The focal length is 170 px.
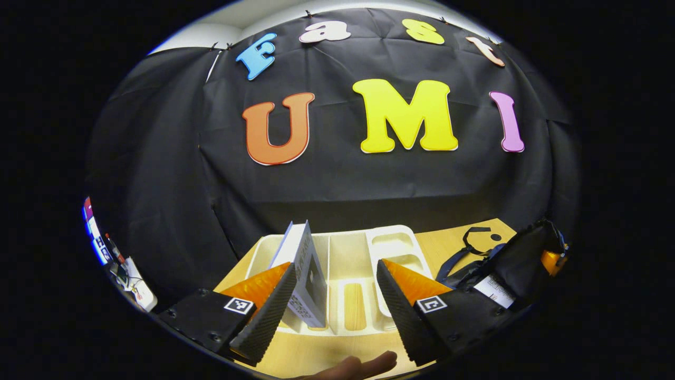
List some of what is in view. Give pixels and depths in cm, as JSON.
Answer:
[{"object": "cream plastic bookshelf organiser", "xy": [348, 258], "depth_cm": 36.9}]

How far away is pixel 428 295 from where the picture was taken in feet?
0.234

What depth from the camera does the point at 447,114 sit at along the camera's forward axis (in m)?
0.414

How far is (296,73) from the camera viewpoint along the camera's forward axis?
470 millimetres

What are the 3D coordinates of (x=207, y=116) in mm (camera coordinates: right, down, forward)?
(-601, -402, 519)

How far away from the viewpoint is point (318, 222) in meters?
0.611

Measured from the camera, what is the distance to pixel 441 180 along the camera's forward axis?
48.9cm

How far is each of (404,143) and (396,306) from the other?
1.693 ft

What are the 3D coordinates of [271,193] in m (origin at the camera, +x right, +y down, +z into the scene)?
(-0.247, 0.005, 0.600)

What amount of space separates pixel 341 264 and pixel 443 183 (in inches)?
17.29

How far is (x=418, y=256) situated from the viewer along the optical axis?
259 mm

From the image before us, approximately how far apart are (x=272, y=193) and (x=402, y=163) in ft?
1.566

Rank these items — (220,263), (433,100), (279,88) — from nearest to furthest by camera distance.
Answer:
(433,100) < (279,88) < (220,263)

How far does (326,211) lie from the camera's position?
1.930ft

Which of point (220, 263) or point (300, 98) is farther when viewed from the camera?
point (220, 263)

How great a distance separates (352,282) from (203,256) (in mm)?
705

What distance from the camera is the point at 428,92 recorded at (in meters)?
0.404

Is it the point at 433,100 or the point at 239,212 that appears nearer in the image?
the point at 433,100
